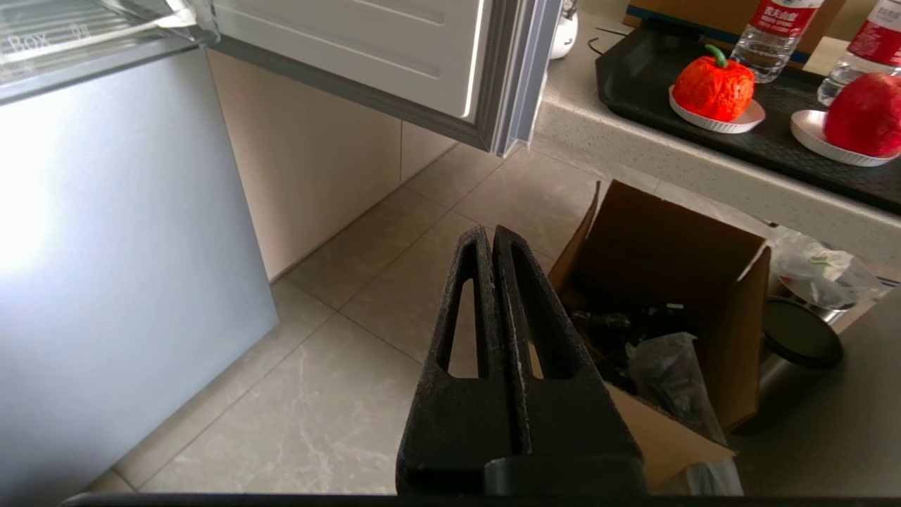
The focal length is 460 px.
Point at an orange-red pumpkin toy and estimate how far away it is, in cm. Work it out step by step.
Location: (714, 83)
Opposite edges: (698, 114), (733, 61)
Apparent size = √((733 - 698)² + (114 - 61)²) = 64 px
Actual size ≈ 6.7 cm
Distance = focal length · actual size / apparent size = 460 · 6.7 / 64 = 48.2 cm
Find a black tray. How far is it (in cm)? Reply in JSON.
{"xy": [639, 67], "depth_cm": 59.9}
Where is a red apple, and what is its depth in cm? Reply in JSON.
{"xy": [861, 127], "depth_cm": 47.0}
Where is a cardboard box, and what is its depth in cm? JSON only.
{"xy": [652, 248], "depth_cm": 119.2}
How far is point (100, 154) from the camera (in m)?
0.662
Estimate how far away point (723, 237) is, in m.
1.098
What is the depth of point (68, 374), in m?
0.763
